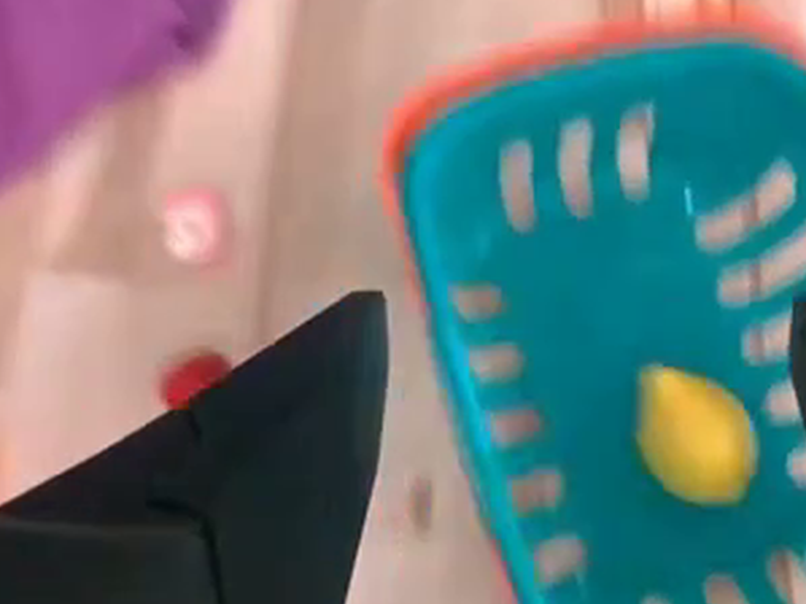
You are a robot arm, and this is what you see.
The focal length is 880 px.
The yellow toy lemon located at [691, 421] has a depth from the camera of 35.9 cm.
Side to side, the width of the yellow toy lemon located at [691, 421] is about 4.8 cm.
